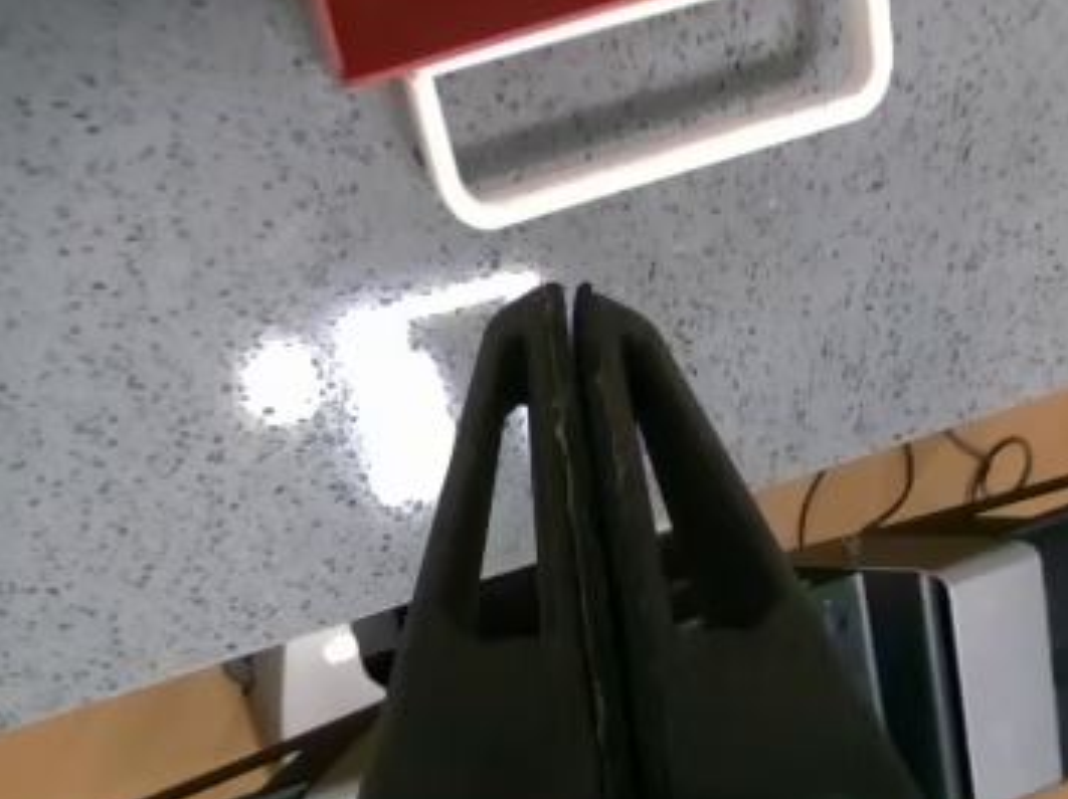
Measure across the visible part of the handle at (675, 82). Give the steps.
True span ≈ 14.9 cm
Edges: (427, 157), (889, 18)
Span in the image = √((889 − 427)² + (157 − 18)²) = 482 px
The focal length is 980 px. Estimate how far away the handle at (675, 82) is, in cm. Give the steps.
Depth = focal length × true span / span in the image = 980 × 14.9 / 482 = 30.3 cm
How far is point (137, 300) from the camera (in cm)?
30.5
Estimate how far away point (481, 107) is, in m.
0.313
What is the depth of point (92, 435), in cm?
31.4
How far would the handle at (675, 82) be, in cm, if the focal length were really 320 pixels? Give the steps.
Depth = focal length × true span / span in the image = 320 × 14.9 / 482 = 9.9 cm
